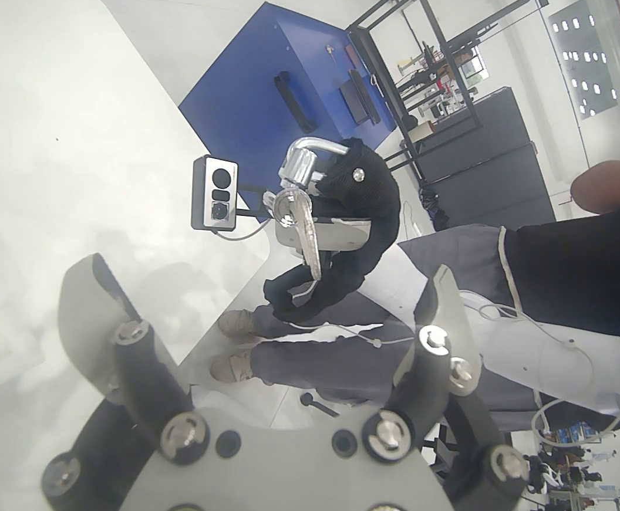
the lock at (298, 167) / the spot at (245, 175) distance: 66.3cm.
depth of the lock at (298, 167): 14.3cm.
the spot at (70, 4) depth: 38.9cm.
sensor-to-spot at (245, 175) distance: 75.8cm.
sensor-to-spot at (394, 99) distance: 165.5cm.
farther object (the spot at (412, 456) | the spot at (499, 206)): The spot at (499, 206).
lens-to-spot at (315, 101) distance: 61.6cm.
